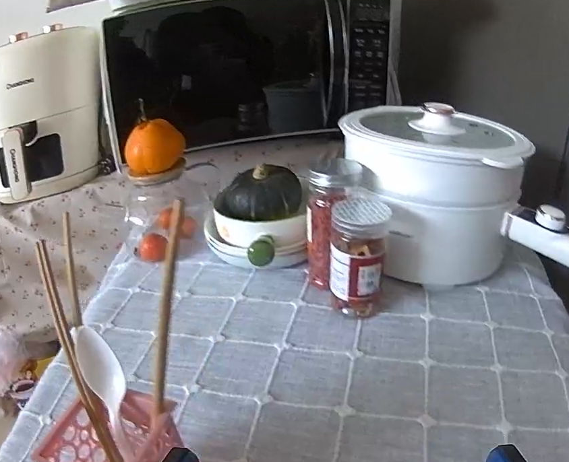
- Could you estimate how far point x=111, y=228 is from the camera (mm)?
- 705 millimetres
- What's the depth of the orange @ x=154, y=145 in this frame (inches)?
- 20.2 inches
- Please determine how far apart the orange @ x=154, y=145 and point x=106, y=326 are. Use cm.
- 23.0 centimetres
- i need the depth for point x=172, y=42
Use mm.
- 569 millimetres
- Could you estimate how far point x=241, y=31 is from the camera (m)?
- 0.589 metres
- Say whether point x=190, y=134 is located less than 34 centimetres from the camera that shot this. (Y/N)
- N
